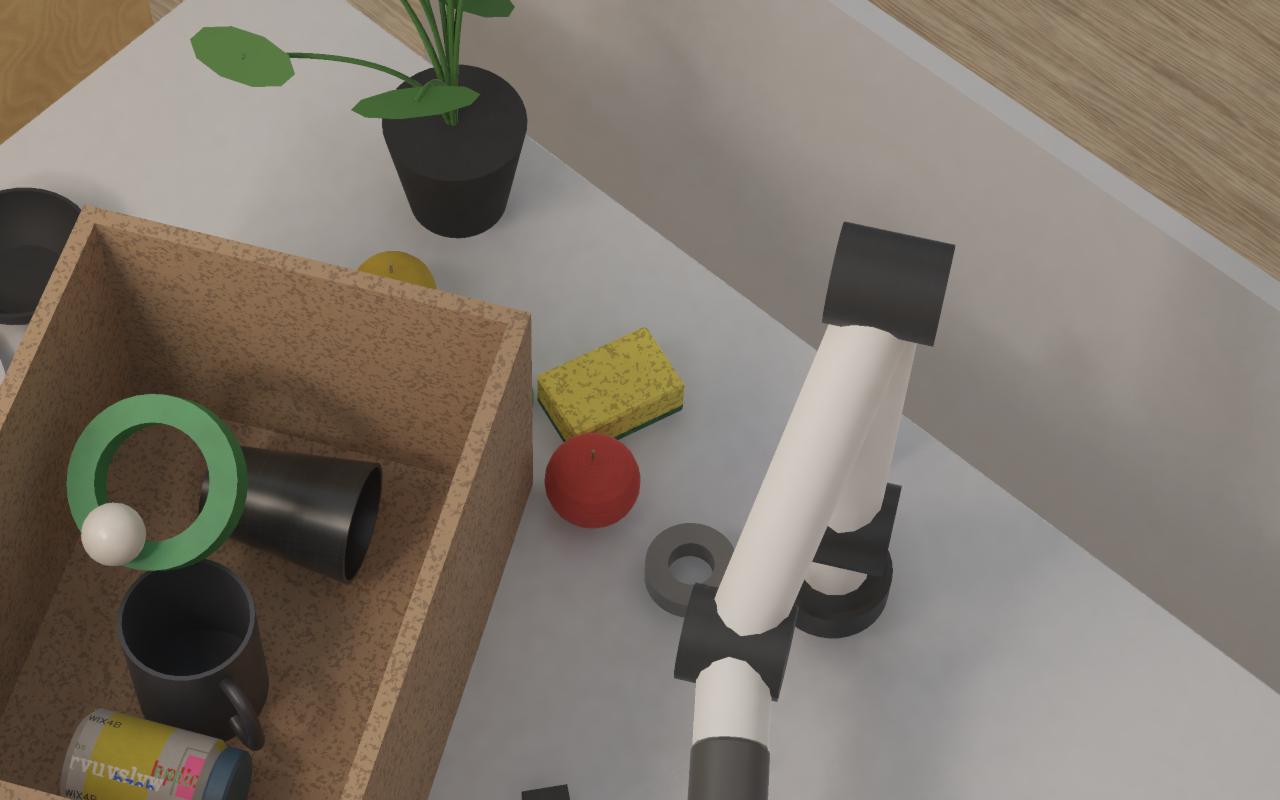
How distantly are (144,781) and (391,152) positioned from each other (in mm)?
493

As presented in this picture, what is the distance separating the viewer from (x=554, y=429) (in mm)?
1940

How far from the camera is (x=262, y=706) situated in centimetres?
181.7

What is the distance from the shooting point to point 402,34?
9.647ft

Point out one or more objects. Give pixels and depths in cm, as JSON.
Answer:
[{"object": "cup", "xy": [309, 509], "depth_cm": 181.0}, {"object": "ball", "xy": [113, 534], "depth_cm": 169.7}]

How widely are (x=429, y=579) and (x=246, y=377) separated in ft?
1.015

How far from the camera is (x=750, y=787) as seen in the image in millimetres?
1660

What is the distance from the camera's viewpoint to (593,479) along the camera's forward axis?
1.853 meters

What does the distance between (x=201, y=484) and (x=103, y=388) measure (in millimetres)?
102

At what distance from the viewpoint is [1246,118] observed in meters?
2.913

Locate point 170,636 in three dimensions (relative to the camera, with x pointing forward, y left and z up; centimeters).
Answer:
(183.6, 31.5, -15.9)

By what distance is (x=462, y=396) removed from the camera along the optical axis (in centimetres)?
181.7

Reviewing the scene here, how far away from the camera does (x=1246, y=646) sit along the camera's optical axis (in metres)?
2.198

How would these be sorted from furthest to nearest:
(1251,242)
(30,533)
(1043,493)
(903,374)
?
1. (1251,242)
2. (1043,493)
3. (30,533)
4. (903,374)

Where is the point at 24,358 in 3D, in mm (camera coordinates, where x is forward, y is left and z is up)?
(1701, 383, 26)

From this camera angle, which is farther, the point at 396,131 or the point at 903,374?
the point at 396,131

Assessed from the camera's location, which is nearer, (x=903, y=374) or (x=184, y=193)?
(x=903, y=374)

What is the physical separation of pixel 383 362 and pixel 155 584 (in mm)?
207
